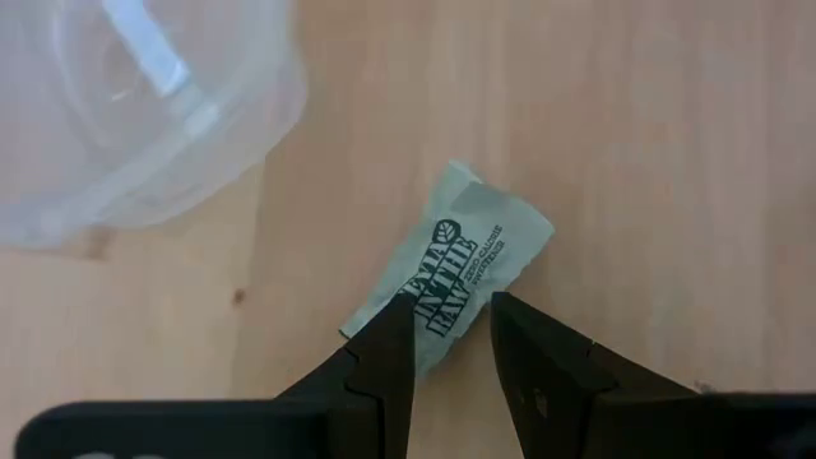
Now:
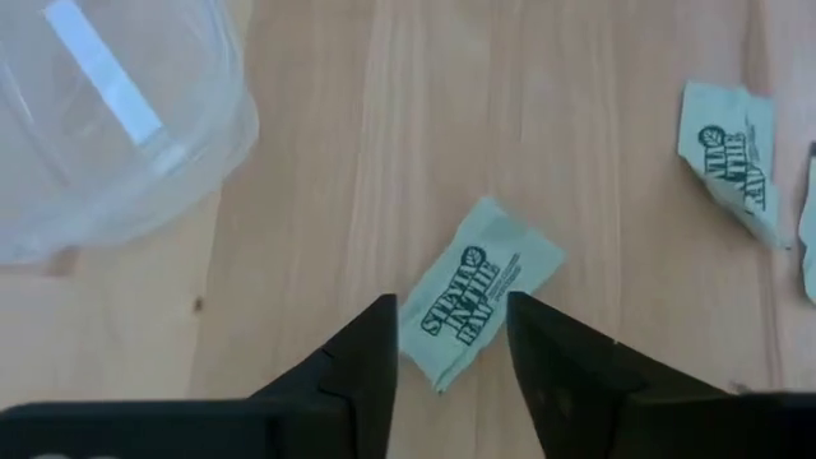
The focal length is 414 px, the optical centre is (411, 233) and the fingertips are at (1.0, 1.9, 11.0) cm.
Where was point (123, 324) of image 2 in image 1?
[160, 316]
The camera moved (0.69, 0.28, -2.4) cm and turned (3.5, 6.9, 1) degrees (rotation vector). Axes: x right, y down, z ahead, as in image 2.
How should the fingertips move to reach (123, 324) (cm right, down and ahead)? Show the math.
Same point in image 1: (160, 316)
Lens distortion: small
With the camera's turn undone = (160, 316) rotated by (-3.5, -6.9, -1) degrees = (83, 357)
Disparity in x = 83 − 123 = -40 px
Pixels from centre = 83 − 411 = -328 px
Depth = (focal length × move right − pixels from centre × move ahead) ÷ disparity = (414 × 0.69 − (-328) × (-2.4)) ÷ (-40) = (285.66 − 787.2) ÷ (-40) = -501.54 ÷ (-40) = 12.5 cm
Right of the camera = (x − centre x) × depth ÷ focal length = (123 − 411) × 12.5 ÷ 414 = -8.7 cm
Down from the camera = (y − centre y) × depth ÷ focal length = (324 − 233) × 12.5 ÷ 414 = 2.7 cm
From the fingertips = (right, down, depth) − fingertips = (-8.7, 2.7, 12.5) − (1.0, 1.9, 11.0) = (-9.7, 0.8, 1.5) cm
Between the fingers? no
